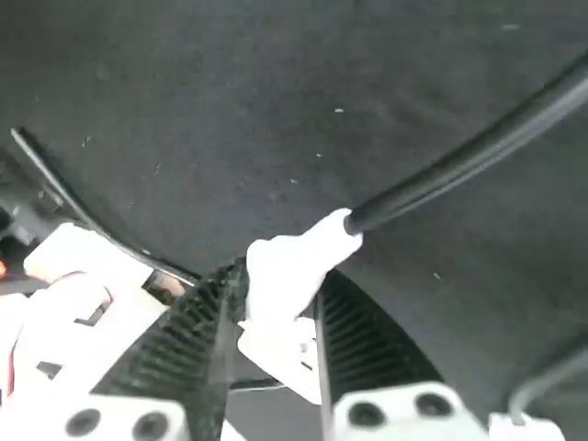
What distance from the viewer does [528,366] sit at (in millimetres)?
157

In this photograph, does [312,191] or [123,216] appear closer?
[312,191]

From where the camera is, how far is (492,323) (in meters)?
0.15

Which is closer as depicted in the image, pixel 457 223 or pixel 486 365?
pixel 457 223

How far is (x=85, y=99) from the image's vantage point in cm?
15.4

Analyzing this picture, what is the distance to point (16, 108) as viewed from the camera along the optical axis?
0.17 metres

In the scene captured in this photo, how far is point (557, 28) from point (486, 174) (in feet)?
0.13

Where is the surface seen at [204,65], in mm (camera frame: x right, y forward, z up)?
(-30, 125, 47)

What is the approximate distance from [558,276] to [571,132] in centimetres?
4.8

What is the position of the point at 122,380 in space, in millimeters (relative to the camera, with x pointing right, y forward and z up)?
(-36, 84, -32)

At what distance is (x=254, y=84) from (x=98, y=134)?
7.9 cm

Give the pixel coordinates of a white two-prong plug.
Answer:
(291, 266)

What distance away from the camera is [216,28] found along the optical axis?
116mm

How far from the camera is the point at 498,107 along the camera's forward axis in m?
0.10

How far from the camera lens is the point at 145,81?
0.14 m

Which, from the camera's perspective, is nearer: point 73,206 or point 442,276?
point 442,276

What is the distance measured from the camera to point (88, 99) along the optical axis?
15.4 cm

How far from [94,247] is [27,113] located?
7.0cm
